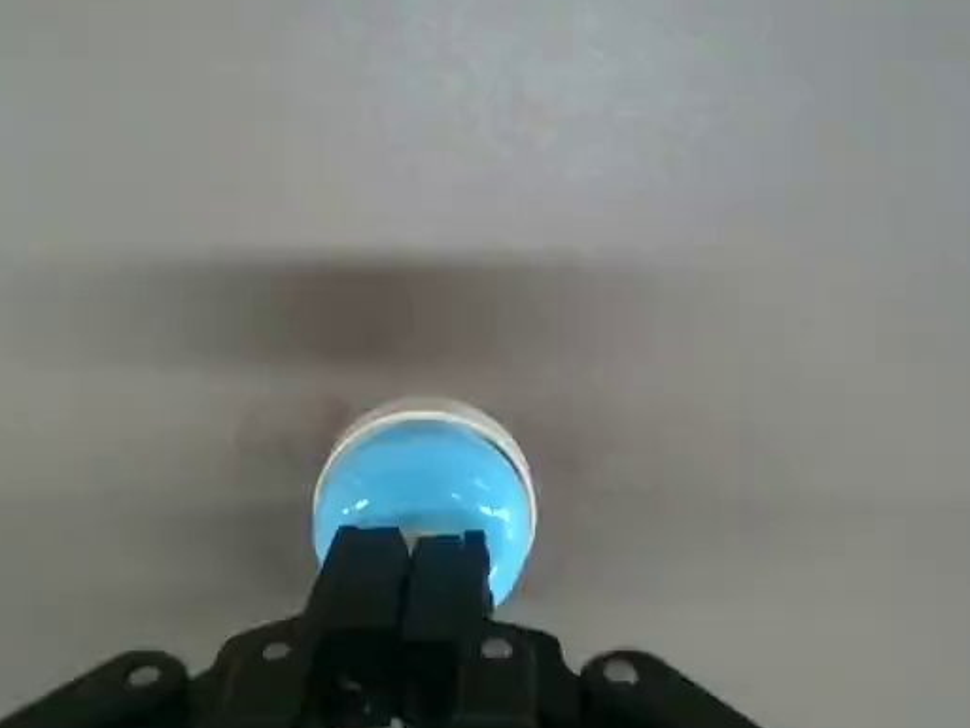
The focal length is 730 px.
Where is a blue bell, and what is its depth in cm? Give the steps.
Position in the image: (426, 481)
Edges: (323, 467), (536, 519)
Size in the image = sqrt((536 - 323)**2 + (519 - 467)**2) = 219 px
Real size ~ 5.9 cm
Depth = focal length * real size / size in the image = 730 * 5.9 / 219 = 19.7 cm
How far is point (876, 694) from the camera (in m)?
0.227
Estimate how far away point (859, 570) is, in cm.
21.9
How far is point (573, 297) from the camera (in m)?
0.202
